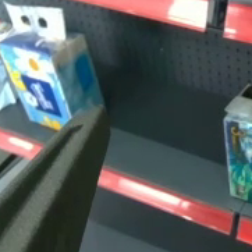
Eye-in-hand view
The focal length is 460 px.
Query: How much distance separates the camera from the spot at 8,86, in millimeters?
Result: 1010 millimeters
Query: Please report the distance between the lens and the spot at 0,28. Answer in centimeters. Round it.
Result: 105 centimeters
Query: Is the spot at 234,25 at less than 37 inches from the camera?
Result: yes
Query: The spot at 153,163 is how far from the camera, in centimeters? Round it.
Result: 85 centimeters
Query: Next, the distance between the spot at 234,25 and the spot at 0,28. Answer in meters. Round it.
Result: 0.67 meters
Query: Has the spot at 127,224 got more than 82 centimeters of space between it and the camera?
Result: yes
